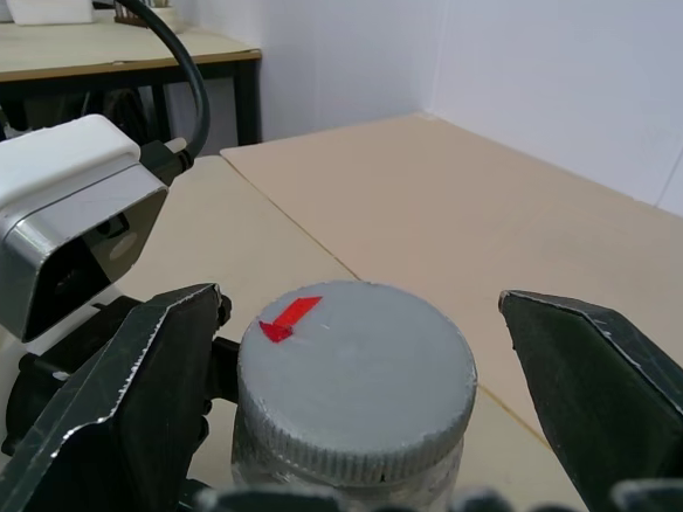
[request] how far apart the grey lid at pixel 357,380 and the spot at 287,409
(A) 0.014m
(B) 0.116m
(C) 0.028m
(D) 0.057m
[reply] (A)
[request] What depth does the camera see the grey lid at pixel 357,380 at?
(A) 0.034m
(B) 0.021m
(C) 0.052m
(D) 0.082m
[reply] (D)
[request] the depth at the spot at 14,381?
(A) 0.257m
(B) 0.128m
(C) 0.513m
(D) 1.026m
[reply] (B)
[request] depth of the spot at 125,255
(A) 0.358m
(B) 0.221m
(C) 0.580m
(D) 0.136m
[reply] (D)
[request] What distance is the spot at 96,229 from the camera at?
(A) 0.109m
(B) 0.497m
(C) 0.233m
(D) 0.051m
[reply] (A)
